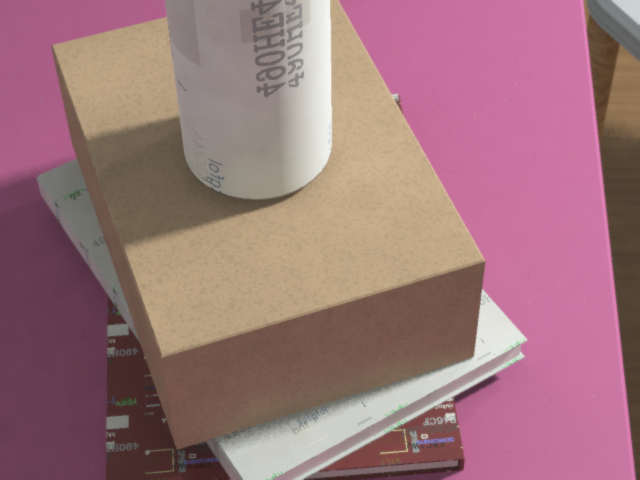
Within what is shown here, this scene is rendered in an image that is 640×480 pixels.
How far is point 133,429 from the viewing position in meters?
0.64

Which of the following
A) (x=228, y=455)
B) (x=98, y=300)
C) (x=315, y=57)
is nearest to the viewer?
(x=315, y=57)

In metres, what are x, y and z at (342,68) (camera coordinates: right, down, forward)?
(0.011, -0.081, 0.670)

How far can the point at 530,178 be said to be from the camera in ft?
2.47

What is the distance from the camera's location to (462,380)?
65.0 centimetres

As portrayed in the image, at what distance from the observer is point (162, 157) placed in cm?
63.4

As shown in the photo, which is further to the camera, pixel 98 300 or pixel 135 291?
pixel 98 300

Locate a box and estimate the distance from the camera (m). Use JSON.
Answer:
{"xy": [275, 266], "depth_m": 0.593}

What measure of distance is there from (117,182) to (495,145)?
0.24 m

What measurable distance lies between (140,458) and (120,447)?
0.037ft

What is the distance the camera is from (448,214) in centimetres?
61.0

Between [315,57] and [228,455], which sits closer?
[315,57]

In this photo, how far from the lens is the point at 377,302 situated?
58.9 cm

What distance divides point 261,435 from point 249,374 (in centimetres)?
4.1

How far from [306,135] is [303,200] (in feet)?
0.12

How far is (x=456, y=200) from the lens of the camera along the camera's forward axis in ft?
2.44

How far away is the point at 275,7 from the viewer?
1.743 feet

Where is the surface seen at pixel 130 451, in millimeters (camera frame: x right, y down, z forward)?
(-85, 95, 636)
